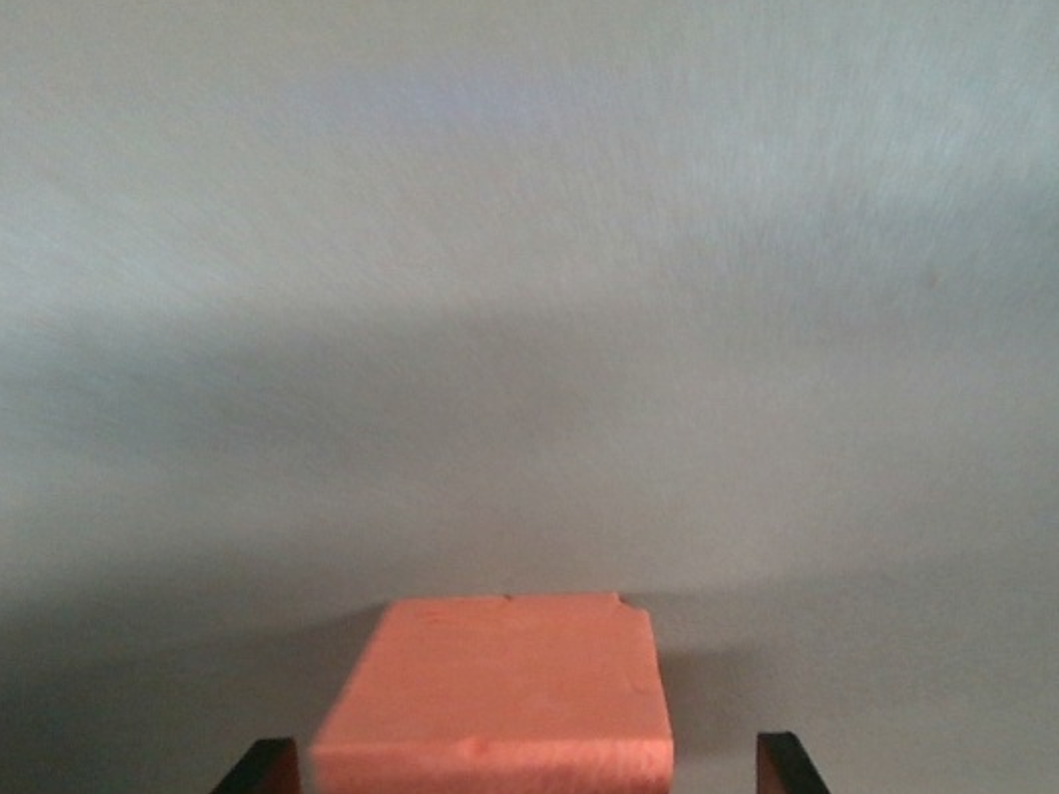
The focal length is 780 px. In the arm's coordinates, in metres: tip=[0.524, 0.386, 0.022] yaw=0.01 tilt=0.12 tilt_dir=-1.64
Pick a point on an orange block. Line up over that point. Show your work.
Orange block: pixel (493, 744)
Where the gripper would land: (530, 744)
Gap right in the image ≈ -0.003 m
Gap up in the image ≈ 0.023 m
Image right, in the arm's axes = (cos(yaw), sin(yaw)) = (cos(0.01), sin(0.01)) = (1.000, 0.010)
Image up, in the arm's axes = (-sin(yaw), cos(yaw)) = (-0.010, 1.000)
Move = gap right × image right + gap up × image up = -0.003 × (1.000, 0.010) + 0.023 × (-0.010, 1.000) = (-0.003, 0.023) m
Target = tip + move = (0.524, 0.386) + (-0.003, 0.023) = (0.521, 0.409) m
Length of the move = √((-0.003)² + 0.023²) = 0.023 m
Lined up already (within 0.02 m)? 0.023 ≥ 0.02, so no
